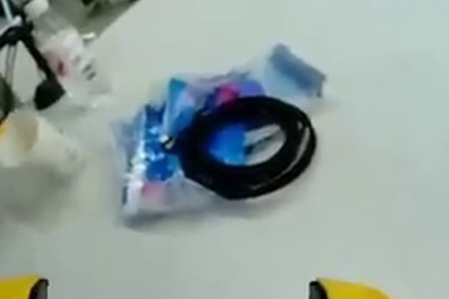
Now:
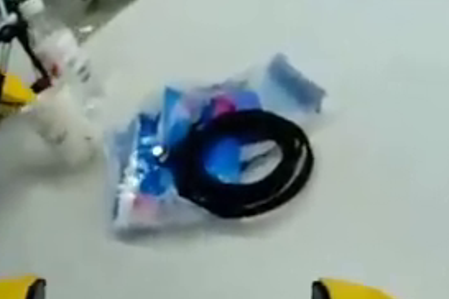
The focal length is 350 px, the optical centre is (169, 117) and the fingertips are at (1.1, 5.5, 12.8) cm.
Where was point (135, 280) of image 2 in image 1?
[143, 264]
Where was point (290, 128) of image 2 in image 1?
[293, 112]
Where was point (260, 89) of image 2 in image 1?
[263, 77]
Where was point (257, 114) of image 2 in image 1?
[260, 100]
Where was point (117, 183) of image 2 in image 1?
[125, 172]
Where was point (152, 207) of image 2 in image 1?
[159, 192]
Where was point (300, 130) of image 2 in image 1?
[303, 114]
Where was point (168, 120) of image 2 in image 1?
[173, 110]
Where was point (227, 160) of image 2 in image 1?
[232, 144]
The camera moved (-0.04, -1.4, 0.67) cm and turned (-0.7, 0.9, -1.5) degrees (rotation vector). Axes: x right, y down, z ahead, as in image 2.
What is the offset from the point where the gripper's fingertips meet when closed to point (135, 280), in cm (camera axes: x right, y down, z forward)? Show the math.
Match in image 1: (143, 264)
Lens distortion: too large to triangulate
Depth by eye ≈ 24.3 cm
Right of the camera ≈ -2.5 cm
Down from the camera ≈ 12.3 cm
Offset = (right, down, depth) - fingertips = (-2.5, 12.3, 24.3) - (1.1, 5.5, 12.8) = (-3.6, 6.8, 11.5) cm
If I closed now, would that point be between the fingertips? no
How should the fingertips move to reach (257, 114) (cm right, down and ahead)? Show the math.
Match in image 1: (260, 100)
Lens distortion: small
With the camera's turn undone = (260, 100) rotated by (0.7, -0.9, 1.5) degrees = (255, 98)
Parallax in y = 98 - 114 = -16 px
Pixels from centre = 98 - 117 = -19 px
Depth = (focal length * move down - pixels from centre * move ahead) / parallax = (350 * (-1.4) - (-19) * 0.67) / (-16) = (-490 - (-12.73)) / (-16) = -477.27 / (-16) = 29.8 cm
Right of the camera ≈ 7.7 cm
Down from the camera ≈ -0.3 cm
Offset = (right, down, depth) - fingertips = (7.7, -0.3, 29.8) - (1.1, 5.5, 12.8) = (6.6, -5.8, 17.0) cm
If I closed now, would that point be between the fingertips? no
